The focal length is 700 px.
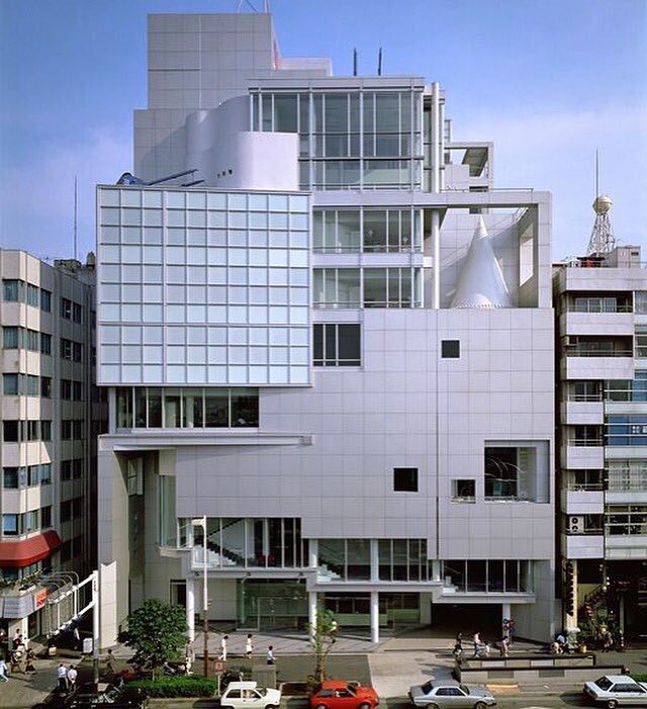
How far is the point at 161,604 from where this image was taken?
94.0 feet

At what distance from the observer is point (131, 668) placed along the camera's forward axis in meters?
29.8

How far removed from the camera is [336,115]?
36.8m

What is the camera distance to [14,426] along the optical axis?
33.8 m

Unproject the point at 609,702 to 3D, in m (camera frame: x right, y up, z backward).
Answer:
(10.74, -13.08, -26.27)

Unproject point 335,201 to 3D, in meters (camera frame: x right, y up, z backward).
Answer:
(0.59, 7.77, -35.56)

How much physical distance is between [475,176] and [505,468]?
25.7 m

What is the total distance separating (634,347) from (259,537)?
2093 centimetres

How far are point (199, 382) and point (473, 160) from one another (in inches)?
1166

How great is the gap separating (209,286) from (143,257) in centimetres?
354

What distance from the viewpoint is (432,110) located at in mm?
38344

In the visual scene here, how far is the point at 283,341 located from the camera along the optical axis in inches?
1364

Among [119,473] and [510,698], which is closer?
[510,698]

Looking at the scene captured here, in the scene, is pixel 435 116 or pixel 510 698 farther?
pixel 435 116

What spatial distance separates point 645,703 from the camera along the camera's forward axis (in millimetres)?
26281

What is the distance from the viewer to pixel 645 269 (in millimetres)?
34500

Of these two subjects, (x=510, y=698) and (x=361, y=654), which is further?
(x=361, y=654)

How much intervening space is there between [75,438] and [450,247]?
24127mm

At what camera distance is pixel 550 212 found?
35250 millimetres

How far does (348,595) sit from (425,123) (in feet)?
84.6

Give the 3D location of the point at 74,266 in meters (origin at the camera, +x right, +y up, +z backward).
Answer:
(-16.60, 5.86, -46.53)
